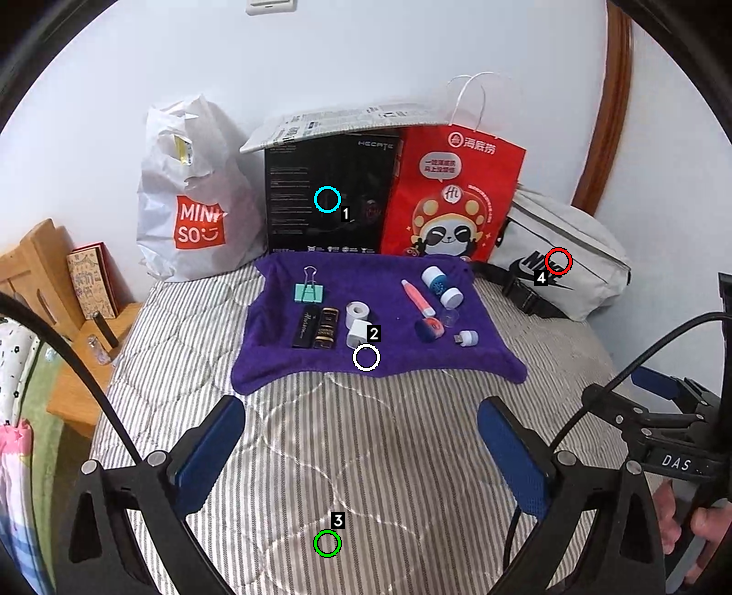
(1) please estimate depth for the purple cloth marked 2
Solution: Approximately 326 mm
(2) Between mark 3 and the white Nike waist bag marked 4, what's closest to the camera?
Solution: Mark 3
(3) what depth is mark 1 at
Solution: Approximately 435 mm
